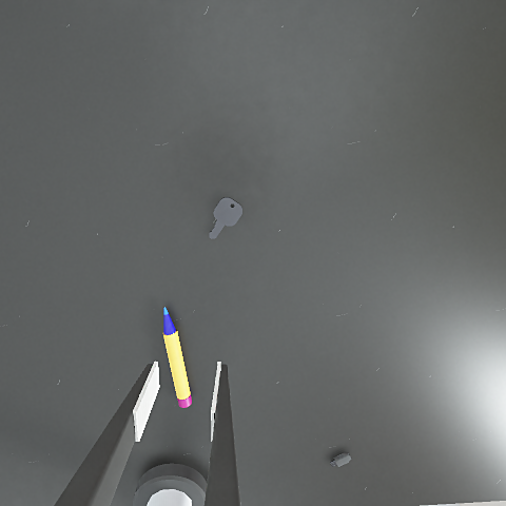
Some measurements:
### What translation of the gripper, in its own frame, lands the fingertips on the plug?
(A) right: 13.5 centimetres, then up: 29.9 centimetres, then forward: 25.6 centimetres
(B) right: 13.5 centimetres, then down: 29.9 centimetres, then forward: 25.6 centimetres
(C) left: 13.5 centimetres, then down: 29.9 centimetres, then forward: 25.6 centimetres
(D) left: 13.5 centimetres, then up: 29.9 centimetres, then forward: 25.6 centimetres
B

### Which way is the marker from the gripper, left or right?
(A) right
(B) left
B

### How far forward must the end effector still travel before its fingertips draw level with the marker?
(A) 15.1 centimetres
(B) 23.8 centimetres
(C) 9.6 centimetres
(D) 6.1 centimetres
B

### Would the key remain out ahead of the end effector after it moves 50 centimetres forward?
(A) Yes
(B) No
B

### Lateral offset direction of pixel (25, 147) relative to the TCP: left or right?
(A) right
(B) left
B

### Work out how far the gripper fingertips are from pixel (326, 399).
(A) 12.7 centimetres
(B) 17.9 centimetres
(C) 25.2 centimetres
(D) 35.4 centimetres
D

